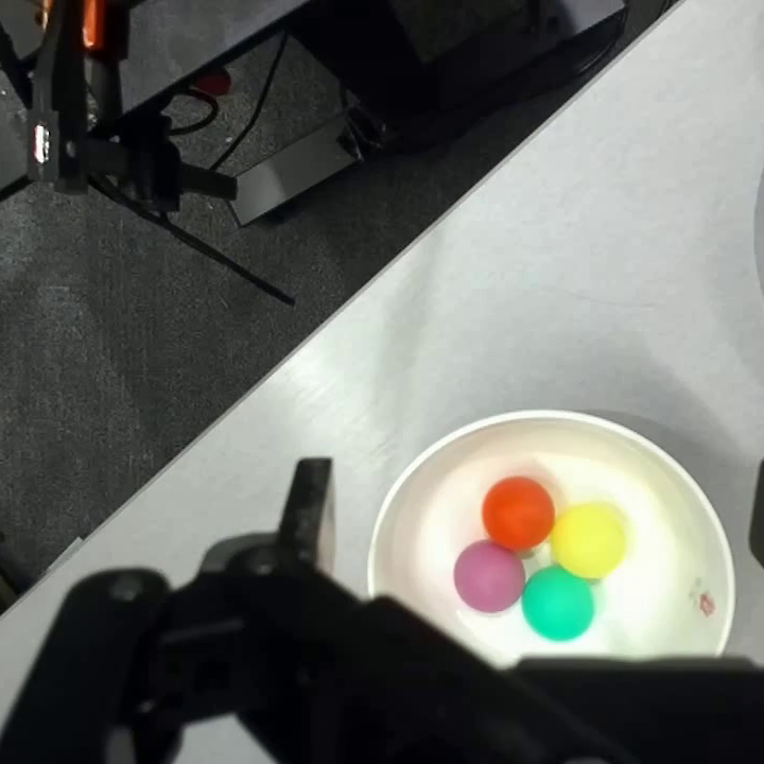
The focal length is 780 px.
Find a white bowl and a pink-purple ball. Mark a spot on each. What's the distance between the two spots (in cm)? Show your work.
White bowl: at (666, 595), depth: about 40.3 cm
Pink-purple ball: at (487, 576), depth: about 41.8 cm
Difference across the image: about 9.1 cm
Depth difference = 41.8 - 40.3 = 1.5 cm
Straight-line distance = sqrt(difference across the image^2 + depth difference^2) = sqrt(9.1^2 + 1.5^2) = 9.2 cm
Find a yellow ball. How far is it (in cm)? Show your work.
Pixel: (586, 534)
Edge pixels: (550, 540), (625, 540)
Apparent span = 625 - 550 = 75 px
True span: about 3.9 cm
Distance = focal length * true span / apparent span = 780 * 3.9 / 75 = 40.6 cm
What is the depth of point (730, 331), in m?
0.418
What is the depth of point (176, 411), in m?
1.317
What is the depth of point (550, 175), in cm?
42.3
